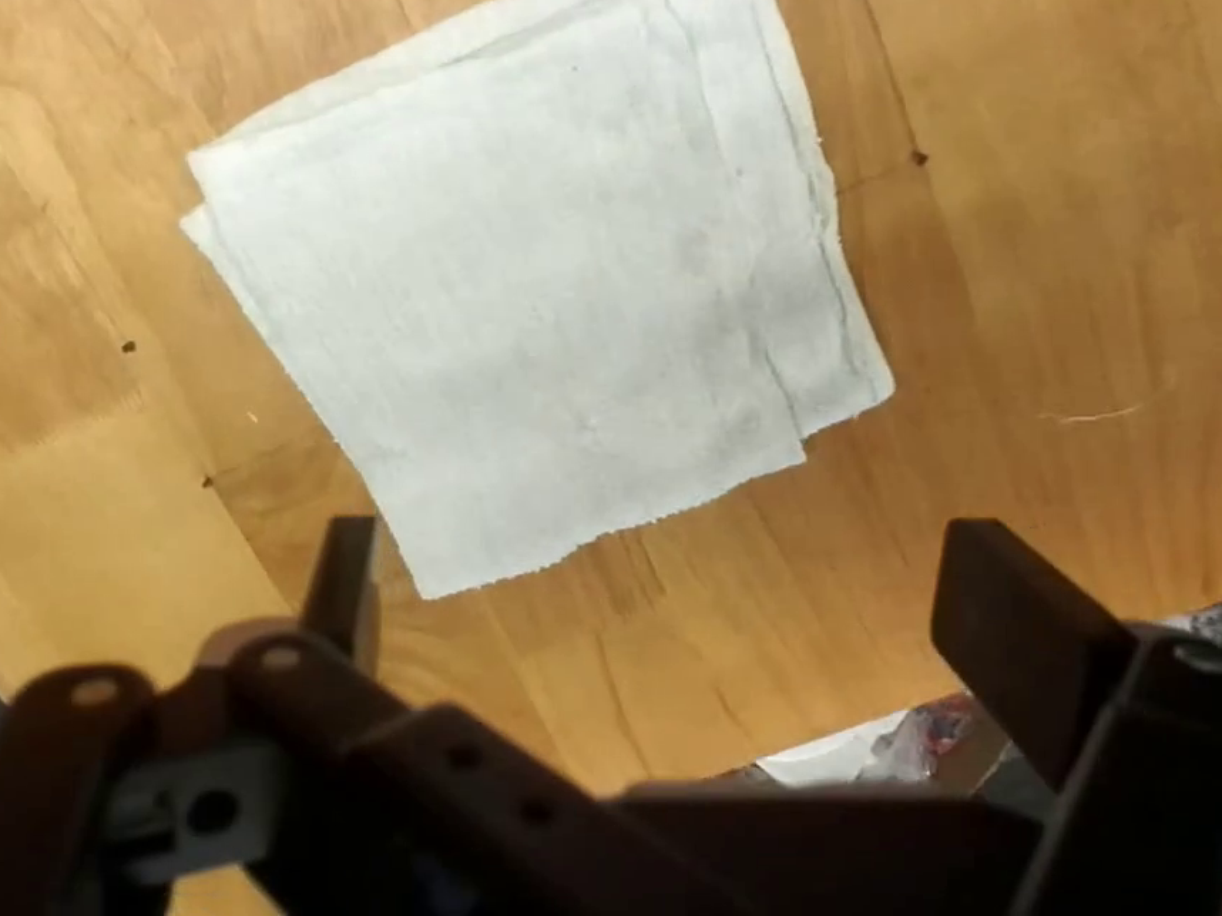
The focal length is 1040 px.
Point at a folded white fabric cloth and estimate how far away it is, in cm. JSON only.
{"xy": [533, 261], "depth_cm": 40.0}
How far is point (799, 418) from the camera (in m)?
0.41
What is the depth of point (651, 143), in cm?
38.1
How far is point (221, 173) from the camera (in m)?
0.38
